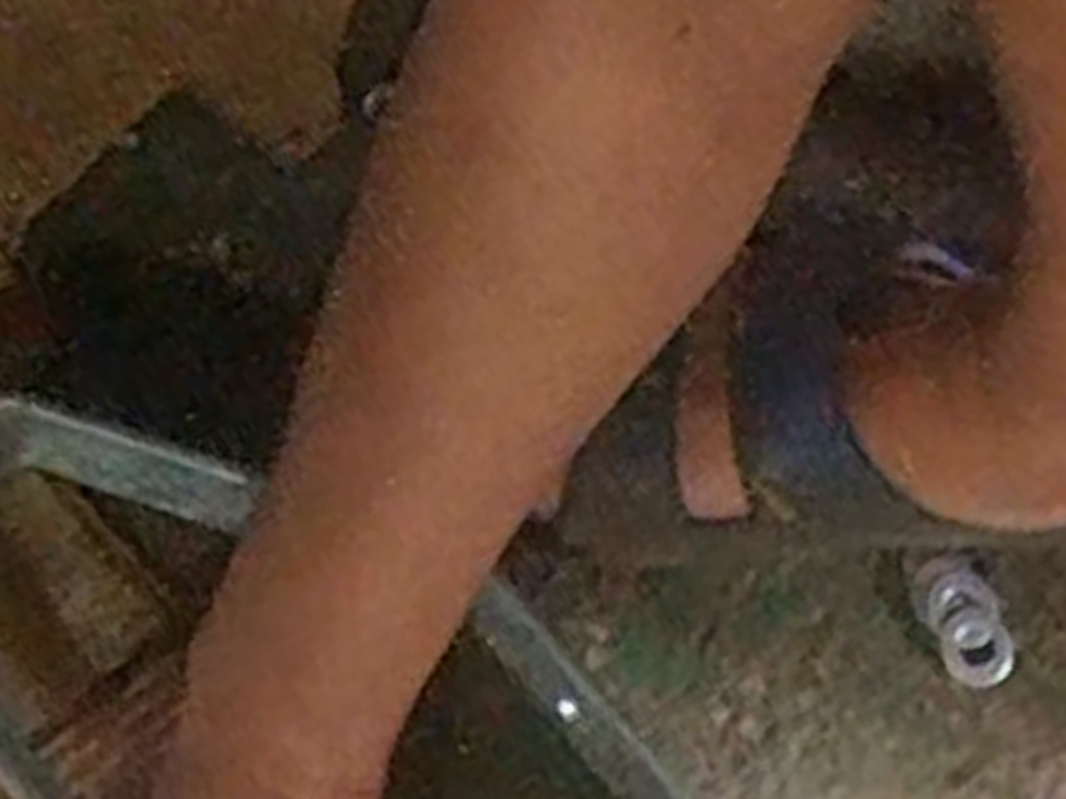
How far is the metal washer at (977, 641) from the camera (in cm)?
53.5
